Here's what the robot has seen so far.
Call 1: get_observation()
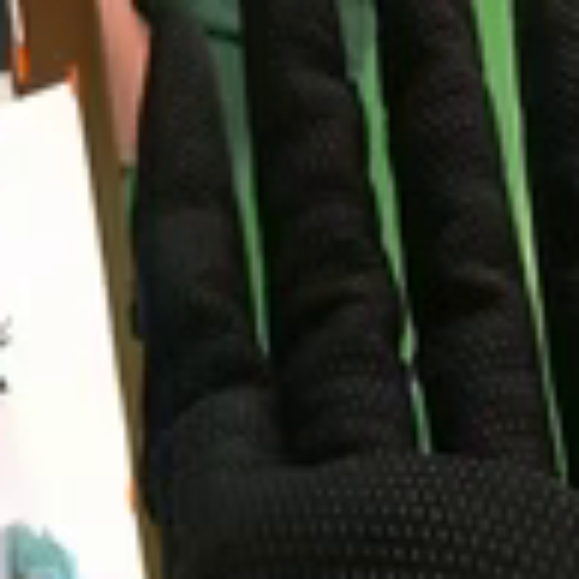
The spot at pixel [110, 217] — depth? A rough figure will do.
Estimated at 49 centimeters.
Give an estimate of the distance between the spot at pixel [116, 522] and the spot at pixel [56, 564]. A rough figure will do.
Around 13 centimeters.
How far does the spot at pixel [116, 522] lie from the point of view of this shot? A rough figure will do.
46 centimeters or so.
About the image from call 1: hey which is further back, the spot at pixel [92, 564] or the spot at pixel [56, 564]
The more distant is the spot at pixel [92, 564].
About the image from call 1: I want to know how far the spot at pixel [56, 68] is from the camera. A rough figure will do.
Roughly 42 centimeters from the viewpoint.
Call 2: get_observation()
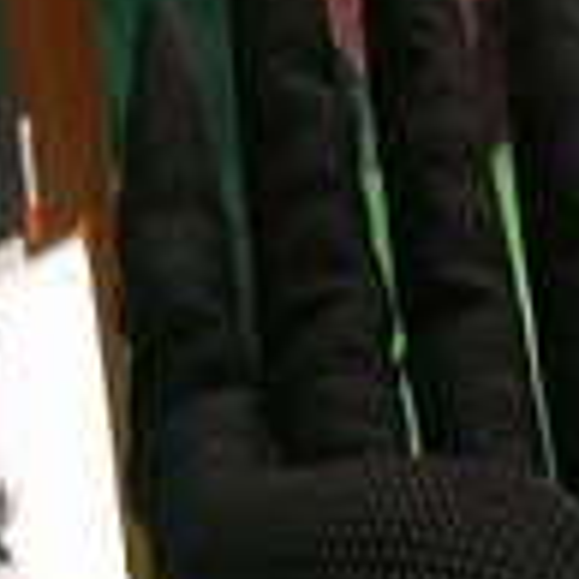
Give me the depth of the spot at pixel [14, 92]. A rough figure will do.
About 38 centimeters.
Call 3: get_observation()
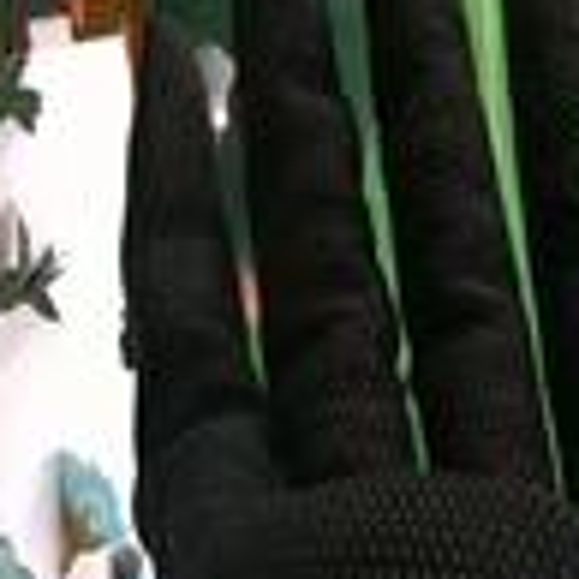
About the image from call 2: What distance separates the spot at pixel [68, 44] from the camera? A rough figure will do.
The spot at pixel [68, 44] sits about 46 centimeters away.
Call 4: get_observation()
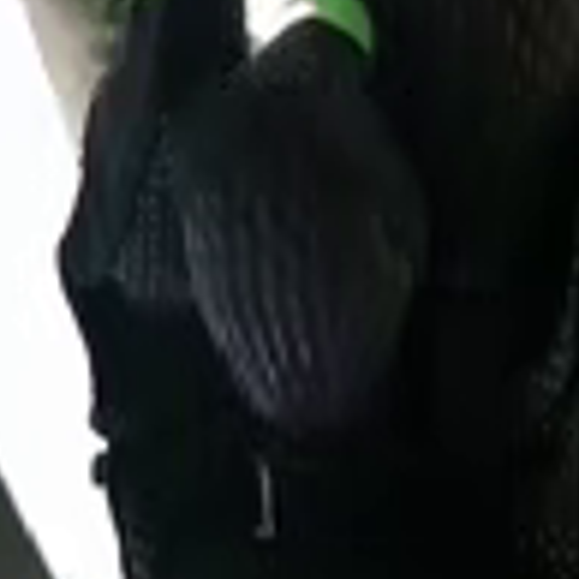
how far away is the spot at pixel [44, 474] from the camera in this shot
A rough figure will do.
368 centimeters.
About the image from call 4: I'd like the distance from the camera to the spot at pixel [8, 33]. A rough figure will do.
Roughly 312 centimeters.
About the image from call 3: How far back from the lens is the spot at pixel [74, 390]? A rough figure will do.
About 35 centimeters.
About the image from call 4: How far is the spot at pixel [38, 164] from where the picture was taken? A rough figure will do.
Maybe 324 centimeters.
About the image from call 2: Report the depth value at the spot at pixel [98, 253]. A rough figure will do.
Close to 48 centimeters.
